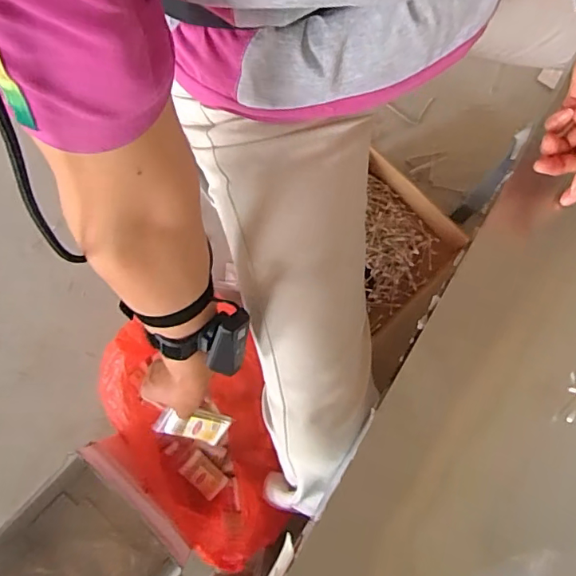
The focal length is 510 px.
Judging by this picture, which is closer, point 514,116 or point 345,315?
point 345,315

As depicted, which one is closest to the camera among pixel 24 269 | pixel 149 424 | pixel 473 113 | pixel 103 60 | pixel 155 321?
pixel 103 60

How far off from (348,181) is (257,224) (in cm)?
10.9

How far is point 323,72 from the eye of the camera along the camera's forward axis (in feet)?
1.256

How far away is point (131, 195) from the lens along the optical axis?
30.9 centimetres

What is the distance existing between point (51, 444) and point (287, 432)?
1.947 ft

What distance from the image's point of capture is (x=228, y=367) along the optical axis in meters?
0.494

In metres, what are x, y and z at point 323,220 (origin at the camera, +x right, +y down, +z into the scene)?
(0.035, -0.067, 0.504)

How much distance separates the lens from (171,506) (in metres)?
0.741

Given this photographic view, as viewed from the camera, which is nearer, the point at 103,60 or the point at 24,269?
the point at 103,60

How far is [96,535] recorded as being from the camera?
33.76 inches

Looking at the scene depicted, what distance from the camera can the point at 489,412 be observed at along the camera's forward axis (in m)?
1.127

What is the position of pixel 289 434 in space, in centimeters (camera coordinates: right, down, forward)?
(0.1, 14.6, 50.4)

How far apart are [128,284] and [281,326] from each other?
0.160 m

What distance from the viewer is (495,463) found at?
1.062m

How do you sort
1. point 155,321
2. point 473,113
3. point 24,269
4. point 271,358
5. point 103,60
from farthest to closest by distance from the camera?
1. point 473,113
2. point 24,269
3. point 271,358
4. point 155,321
5. point 103,60

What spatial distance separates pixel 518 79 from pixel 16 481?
1250mm

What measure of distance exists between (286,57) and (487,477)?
3.196ft

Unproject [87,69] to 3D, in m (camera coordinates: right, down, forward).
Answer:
(-0.083, -0.090, 0.209)

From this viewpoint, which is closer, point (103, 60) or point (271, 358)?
point (103, 60)

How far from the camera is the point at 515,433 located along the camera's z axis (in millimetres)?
1076

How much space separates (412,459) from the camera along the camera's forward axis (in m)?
1.146

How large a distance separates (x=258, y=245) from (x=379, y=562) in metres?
0.882
